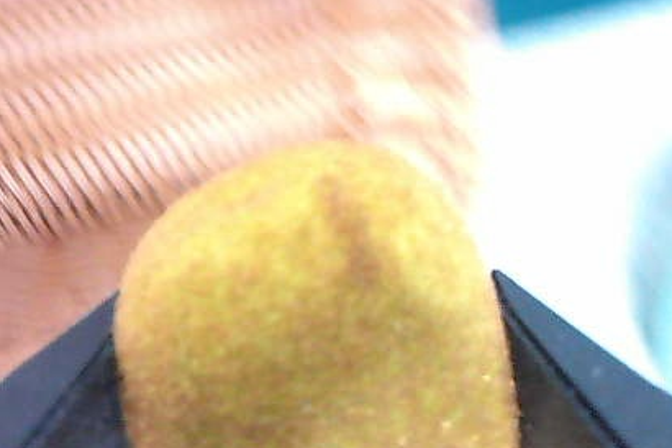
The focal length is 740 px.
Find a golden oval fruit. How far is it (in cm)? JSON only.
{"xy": [312, 329], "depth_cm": 8.7}
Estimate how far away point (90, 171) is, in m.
0.253
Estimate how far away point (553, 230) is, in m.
0.285
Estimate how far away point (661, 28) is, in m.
0.278
